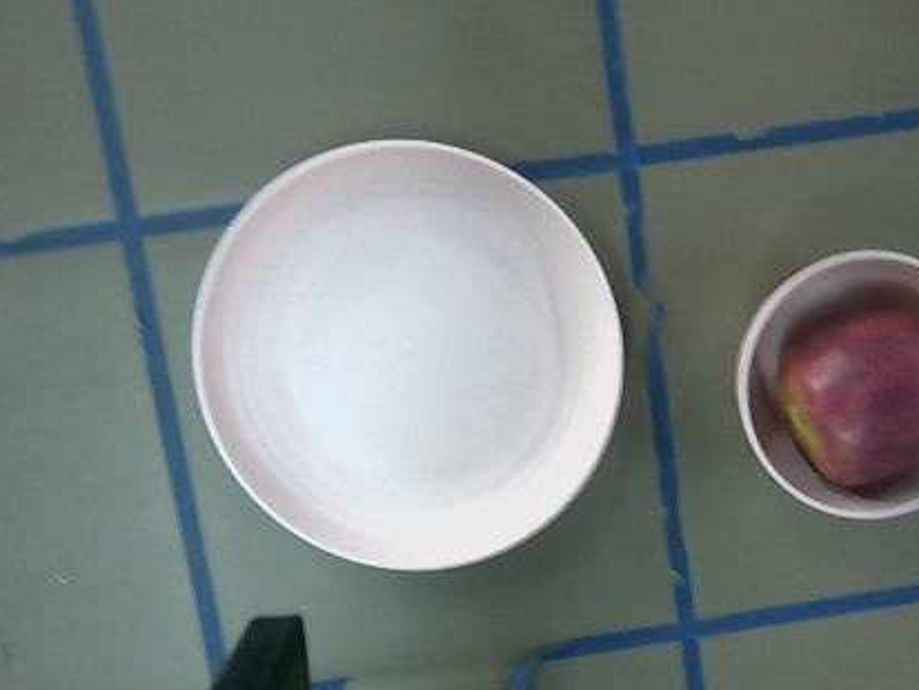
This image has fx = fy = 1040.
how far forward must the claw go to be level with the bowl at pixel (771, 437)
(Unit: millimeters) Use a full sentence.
Along where the gripper points, the separation between its tips and the bowl at pixel (771, 437) is 324 mm.
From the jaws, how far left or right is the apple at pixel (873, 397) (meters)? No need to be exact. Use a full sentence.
Lining my fingers up with the apple at pixel (873, 397) takes a sideways move of 0.12 m right.
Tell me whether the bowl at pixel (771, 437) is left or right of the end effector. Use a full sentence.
In this image, the bowl at pixel (771, 437) sits on the gripper's right.
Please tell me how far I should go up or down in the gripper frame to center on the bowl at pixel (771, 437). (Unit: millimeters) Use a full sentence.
The gripper's vertical error to the bowl at pixel (771, 437), expressed in its own frame, is 52 mm down.
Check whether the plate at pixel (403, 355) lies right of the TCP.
Nope
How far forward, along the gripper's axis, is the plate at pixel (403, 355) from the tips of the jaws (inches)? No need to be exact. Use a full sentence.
The forward offset of the plate at pixel (403, 355) from the gripper's fingertips along the tool axis is 13 in.
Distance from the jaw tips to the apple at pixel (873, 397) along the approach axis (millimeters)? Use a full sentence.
The forward offset of the apple at pixel (873, 397) from the gripper's fingertips along the tool axis is 295 mm.
